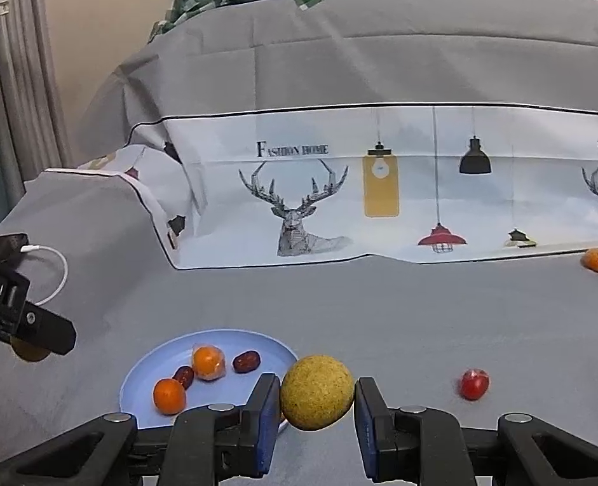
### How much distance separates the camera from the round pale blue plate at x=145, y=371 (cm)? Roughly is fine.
around 51 cm

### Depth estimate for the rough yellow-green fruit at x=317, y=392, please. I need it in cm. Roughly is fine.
around 13 cm

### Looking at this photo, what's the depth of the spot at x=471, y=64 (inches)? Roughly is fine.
around 29 in

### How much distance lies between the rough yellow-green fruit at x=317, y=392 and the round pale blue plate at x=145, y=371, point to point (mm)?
around 435 mm

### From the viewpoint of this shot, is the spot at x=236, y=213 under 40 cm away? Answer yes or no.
no

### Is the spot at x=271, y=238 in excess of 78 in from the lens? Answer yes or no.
no

